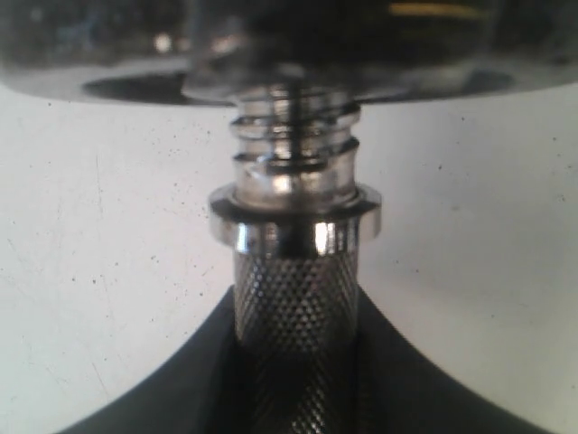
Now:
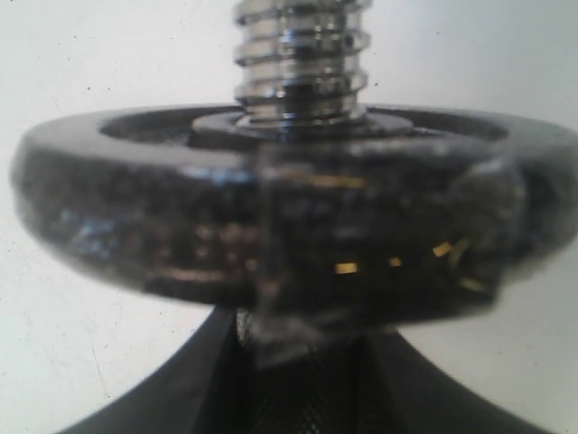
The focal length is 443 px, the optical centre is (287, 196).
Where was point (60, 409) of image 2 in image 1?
[67, 414]
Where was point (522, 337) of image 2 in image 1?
[509, 278]
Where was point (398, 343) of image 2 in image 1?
on the gripper
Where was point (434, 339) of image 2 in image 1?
[420, 293]
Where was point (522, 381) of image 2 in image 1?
[515, 322]
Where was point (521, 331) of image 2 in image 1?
[507, 272]
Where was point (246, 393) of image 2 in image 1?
on the gripper
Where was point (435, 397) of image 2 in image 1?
on the gripper
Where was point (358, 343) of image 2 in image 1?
on the gripper
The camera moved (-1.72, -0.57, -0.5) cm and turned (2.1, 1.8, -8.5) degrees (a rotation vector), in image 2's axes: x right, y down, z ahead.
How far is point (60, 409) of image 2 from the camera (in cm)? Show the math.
Same point in image 1: (67, 414)
Lens distortion: small
Corrected for the turn = (67, 414) rotated by (-2.1, -1.8, 8.5) degrees = (13, 401)
Shift in x = 13 − 60 = -47 px
Pixels from centre = 13 − 287 = -274 px
Depth = (focal length × move right − pixels from centre × move ahead) ÷ shift = (443 × (-1.72) − (-274) × (-0.5)) ÷ (-47) = (-761.96 − 137) ÷ (-47) = -898.96 ÷ (-47) = 19.1 cm
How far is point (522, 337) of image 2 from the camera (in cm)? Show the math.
Same point in image 1: (509, 278)
Lens distortion: small
Corrected for the turn = (509, 278) rotated by (-2.1, -1.8, 8.5) degrees = (478, 324)
Shift in x = 478 − 522 = -44 px
Pixels from centre = 478 − 287 = 191 px
Depth = (focal length × move right − pixels from centre × move ahead) ÷ shift = (443 × (-1.72) − 191 × (-0.5)) ÷ (-44) = (-761.96 − (-95.5)) ÷ (-44) = -666.46 ÷ (-44) = 15.1 cm
